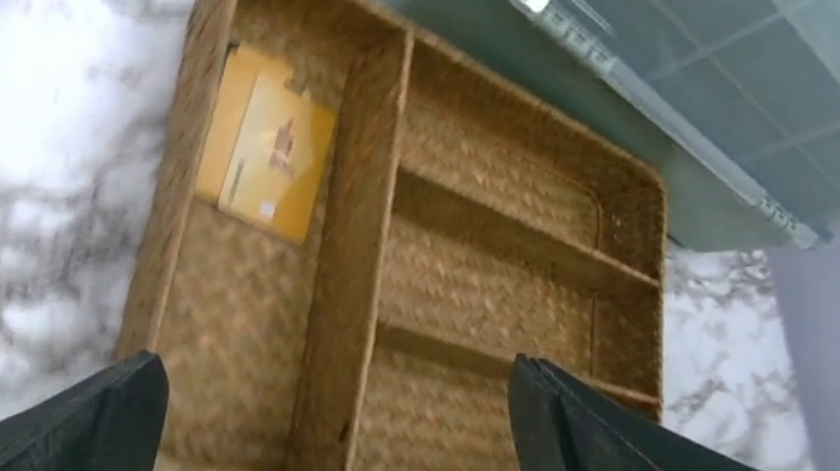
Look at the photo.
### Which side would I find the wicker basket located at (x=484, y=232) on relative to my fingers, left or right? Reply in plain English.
To grasp the wicker basket located at (x=484, y=232), the jaws have to slide right.

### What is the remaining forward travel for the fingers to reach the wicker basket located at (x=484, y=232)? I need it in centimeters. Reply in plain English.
The forward distance from the fingertips along the tool axis to the wicker basket located at (x=484, y=232) is 22.3 centimeters.

